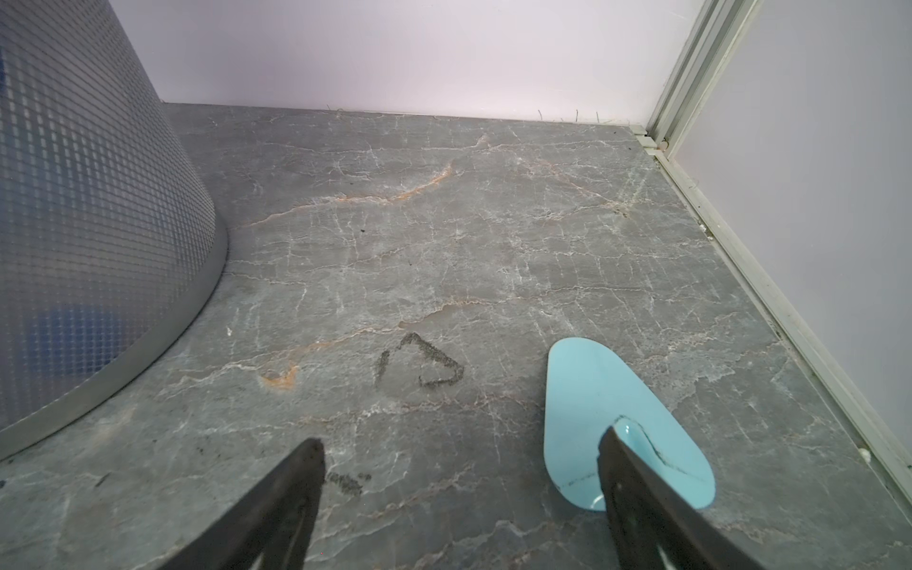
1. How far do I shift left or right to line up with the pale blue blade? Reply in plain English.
Should be 7.0 centimetres right.
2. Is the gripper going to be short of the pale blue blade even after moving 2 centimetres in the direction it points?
yes
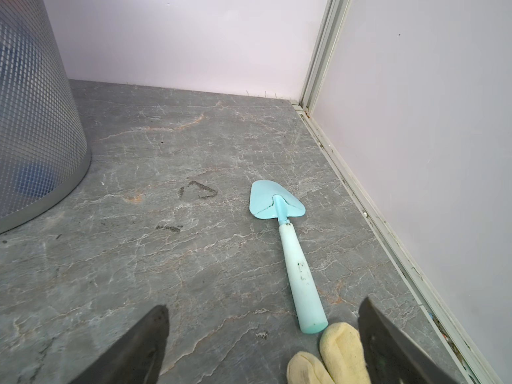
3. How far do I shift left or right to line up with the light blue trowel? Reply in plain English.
Should be 1.4 centimetres right.
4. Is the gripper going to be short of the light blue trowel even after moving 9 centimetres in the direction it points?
yes
